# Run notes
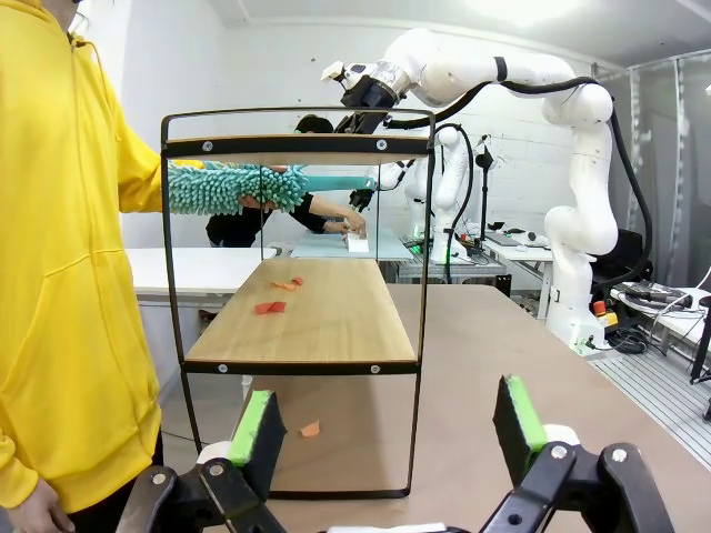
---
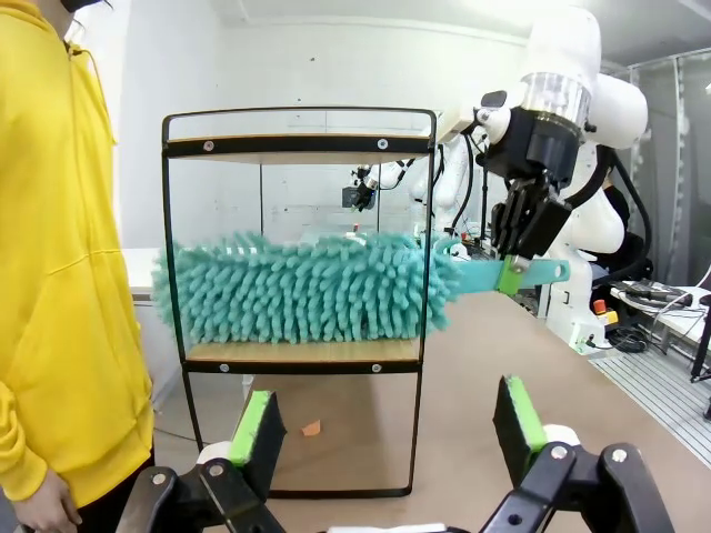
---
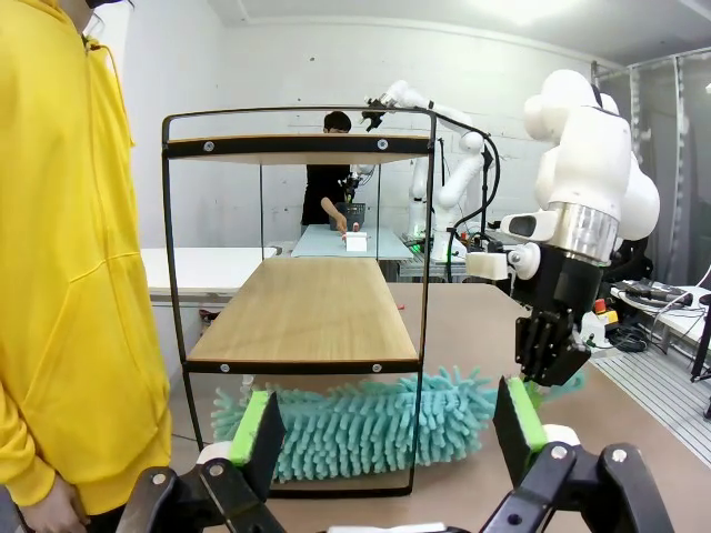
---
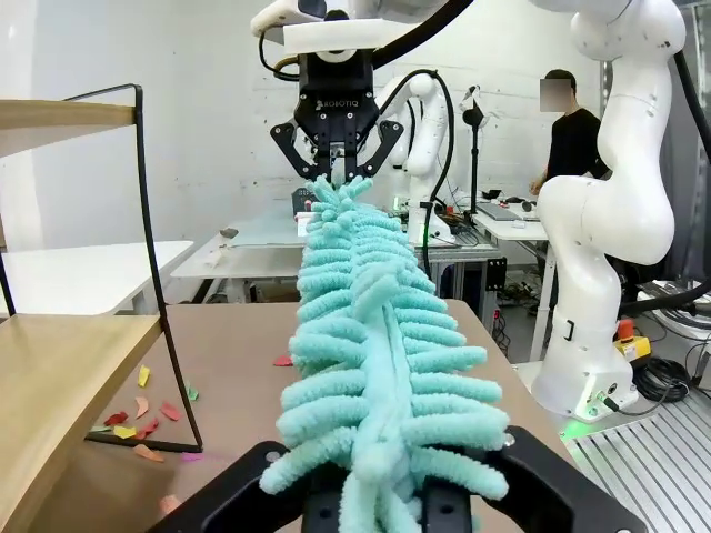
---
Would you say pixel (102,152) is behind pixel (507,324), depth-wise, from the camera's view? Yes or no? no
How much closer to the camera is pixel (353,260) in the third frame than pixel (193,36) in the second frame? 5.3 ft
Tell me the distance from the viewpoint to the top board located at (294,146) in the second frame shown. around 0.9 ft
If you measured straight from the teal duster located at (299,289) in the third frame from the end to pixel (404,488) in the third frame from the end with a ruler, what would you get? around 0.8 ft
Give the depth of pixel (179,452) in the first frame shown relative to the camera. around 4.9 ft
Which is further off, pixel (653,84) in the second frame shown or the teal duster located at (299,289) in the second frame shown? pixel (653,84) in the second frame shown
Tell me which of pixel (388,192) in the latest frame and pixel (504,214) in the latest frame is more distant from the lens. pixel (388,192) in the latest frame
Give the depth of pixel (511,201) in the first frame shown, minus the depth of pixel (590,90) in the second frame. 11.1 ft
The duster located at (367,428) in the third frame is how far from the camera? around 1.1 ft
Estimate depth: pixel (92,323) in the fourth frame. around 1.0 ft
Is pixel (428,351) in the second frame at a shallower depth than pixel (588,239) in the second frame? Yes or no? yes
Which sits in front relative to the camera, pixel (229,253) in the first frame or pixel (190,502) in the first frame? pixel (190,502) in the first frame
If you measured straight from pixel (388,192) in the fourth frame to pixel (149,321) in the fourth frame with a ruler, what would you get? around 7.9 ft
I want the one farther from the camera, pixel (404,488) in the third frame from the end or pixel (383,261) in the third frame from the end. pixel (404,488) in the third frame from the end
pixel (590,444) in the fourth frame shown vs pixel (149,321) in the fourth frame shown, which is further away pixel (590,444) in the fourth frame shown
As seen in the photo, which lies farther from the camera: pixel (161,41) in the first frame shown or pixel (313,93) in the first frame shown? pixel (313,93) in the first frame shown
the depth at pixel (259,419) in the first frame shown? around 0.4 ft
